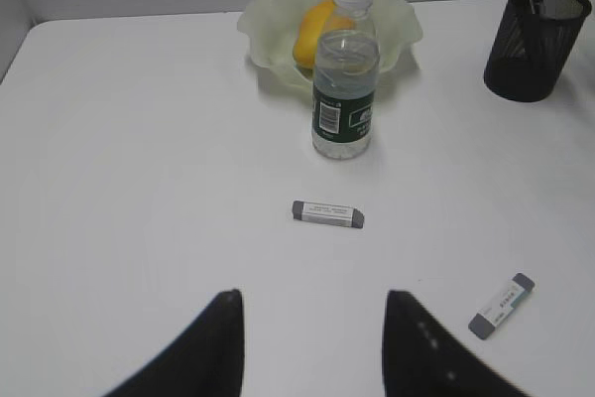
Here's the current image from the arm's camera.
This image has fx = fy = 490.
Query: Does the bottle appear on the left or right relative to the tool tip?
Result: right
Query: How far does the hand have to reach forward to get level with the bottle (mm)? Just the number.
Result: 326
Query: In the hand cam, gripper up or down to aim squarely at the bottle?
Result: up
